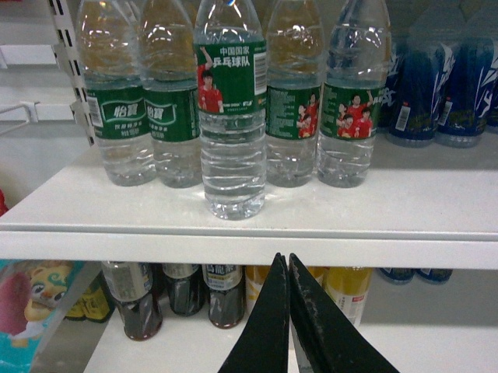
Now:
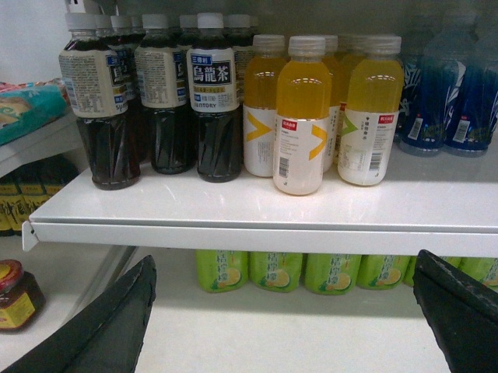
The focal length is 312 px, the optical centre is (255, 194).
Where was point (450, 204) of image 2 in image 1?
[408, 359]
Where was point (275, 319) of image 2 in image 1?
out of view
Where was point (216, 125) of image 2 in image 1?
[224, 298]
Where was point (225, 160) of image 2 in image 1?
[231, 316]
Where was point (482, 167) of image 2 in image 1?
[441, 301]
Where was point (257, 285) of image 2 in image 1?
out of view
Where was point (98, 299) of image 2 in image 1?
on the gripper
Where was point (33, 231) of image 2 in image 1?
out of view
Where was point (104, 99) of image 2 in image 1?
[137, 289]
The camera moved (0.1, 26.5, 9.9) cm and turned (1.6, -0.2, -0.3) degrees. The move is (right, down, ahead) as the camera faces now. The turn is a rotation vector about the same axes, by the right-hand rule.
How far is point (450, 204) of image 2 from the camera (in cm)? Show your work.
Same point in image 1: (408, 359)
Lens distortion: small
Without the rotation = (408, 359) rotated by (-1.6, 0.2, 0.3) degrees = (411, 371)
Parallax in y = 371 - 204 = 167 px
Pixels from centre = 371 - 194 = 177 px
Depth = (focal length * move down - pixels from centre * move ahead) / parallax = (312 * 26.5 - 177 * 9.9) / 167 = (8268 - 1752.3) / 167 = 6515.7 / 167 = 39.0 cm
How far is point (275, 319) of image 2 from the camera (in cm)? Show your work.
Same point in image 1: out of view, so can't triangulate
Depth: about 53.4 cm
